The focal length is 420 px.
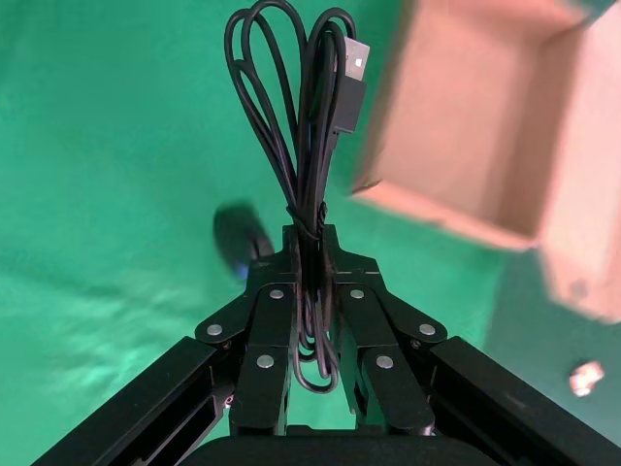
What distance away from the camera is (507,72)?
1.469 ft

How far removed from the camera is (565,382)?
47.8 cm

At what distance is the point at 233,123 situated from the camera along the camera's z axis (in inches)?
14.04

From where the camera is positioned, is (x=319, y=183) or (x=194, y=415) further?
(x=319, y=183)

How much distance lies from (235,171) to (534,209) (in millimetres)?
280

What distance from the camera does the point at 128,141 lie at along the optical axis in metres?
0.330

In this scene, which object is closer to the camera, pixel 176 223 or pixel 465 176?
pixel 176 223

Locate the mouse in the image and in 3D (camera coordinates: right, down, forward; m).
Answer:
[238, 238], at (-0.062, 0.005, 0.359)

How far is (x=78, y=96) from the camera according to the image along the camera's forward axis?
1.044 feet

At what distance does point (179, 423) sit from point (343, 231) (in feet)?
1.031

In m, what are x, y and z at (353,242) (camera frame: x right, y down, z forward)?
(0.039, 0.009, 0.393)

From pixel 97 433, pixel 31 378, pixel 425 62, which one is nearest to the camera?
pixel 97 433

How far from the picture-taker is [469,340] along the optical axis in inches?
17.17

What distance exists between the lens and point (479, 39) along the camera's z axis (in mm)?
436

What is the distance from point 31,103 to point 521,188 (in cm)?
43.8

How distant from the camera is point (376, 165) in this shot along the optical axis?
0.394m

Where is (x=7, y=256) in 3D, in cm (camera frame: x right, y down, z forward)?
(-22.9, 1.8, 30.4)

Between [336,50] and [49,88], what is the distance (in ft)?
0.919
